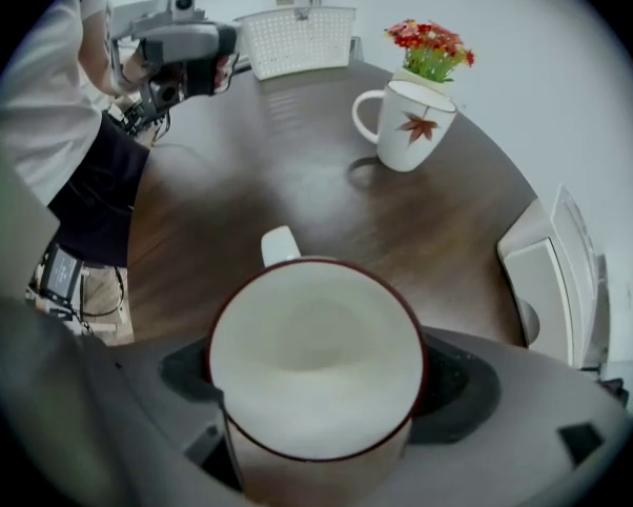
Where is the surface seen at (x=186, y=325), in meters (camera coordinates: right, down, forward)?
(-0.162, 0.091, 0.157)

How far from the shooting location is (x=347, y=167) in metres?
0.20

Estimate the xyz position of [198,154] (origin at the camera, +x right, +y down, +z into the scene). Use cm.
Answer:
(-25.5, -21.1, 25.8)

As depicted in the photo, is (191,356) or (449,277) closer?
(191,356)

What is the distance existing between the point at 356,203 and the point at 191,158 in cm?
35.6

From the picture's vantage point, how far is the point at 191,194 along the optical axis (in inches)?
8.67

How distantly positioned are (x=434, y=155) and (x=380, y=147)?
0.382ft

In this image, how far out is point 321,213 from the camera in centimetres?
18.5

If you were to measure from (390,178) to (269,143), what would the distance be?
8.29 inches

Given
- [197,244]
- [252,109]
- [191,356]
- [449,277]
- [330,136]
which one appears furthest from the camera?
[252,109]

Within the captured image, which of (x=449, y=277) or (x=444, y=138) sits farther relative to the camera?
(x=444, y=138)

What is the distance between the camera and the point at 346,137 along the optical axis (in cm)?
22.6

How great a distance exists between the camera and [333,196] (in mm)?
191

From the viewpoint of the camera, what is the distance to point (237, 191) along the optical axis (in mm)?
208

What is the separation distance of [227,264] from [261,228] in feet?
0.20

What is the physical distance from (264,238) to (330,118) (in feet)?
0.89

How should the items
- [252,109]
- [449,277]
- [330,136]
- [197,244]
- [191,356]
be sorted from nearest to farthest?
[191,356], [449,277], [197,244], [330,136], [252,109]

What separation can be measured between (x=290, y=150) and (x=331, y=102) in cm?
19.8

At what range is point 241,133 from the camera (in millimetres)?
262

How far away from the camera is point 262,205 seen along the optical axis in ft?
0.64

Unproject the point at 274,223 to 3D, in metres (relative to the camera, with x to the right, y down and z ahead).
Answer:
(-0.050, -0.036, 0.186)

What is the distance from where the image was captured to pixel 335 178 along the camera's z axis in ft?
0.65
